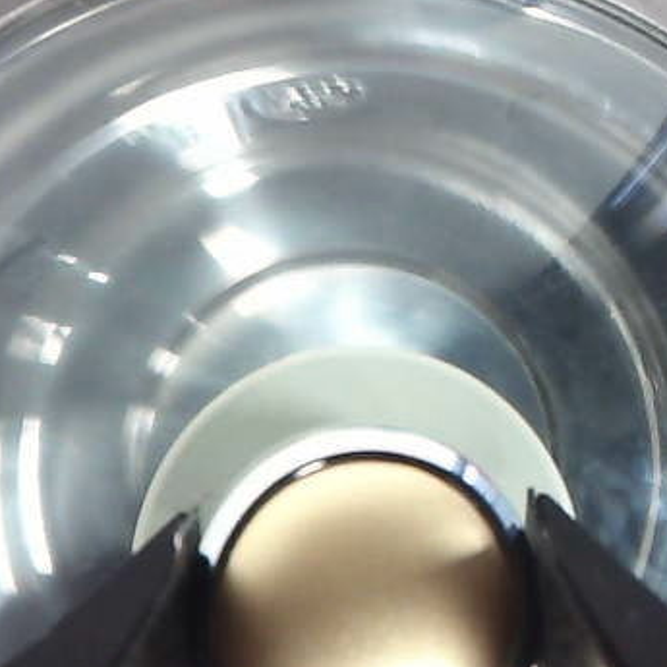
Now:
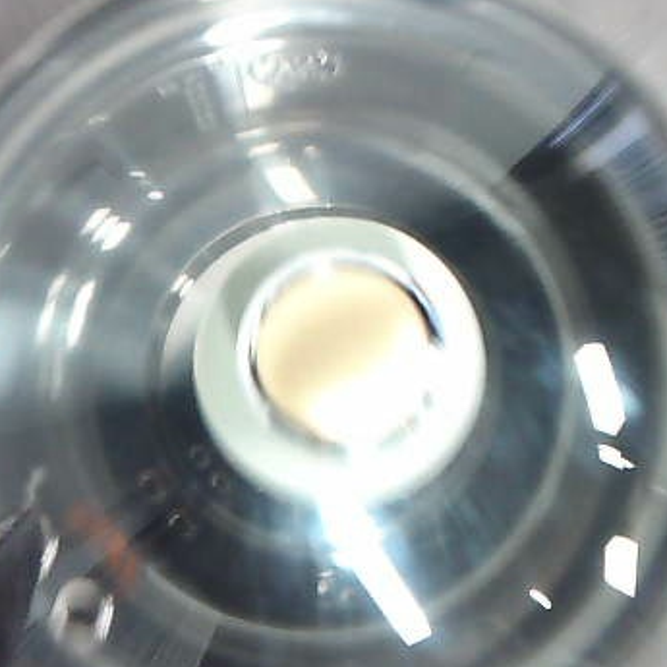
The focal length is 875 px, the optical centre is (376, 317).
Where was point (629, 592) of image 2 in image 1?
out of view
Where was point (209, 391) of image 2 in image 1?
hidden
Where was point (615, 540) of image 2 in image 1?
out of view
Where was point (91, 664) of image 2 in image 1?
out of view
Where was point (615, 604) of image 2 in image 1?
out of view
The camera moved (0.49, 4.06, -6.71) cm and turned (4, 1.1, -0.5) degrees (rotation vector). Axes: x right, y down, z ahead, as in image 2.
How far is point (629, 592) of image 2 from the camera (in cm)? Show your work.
Same point in image 1: out of view, so can't triangulate
Depth ~ 25.6 cm
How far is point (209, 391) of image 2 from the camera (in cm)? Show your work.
Same point in image 1: hidden, so can't triangulate
Depth ~ 21.5 cm
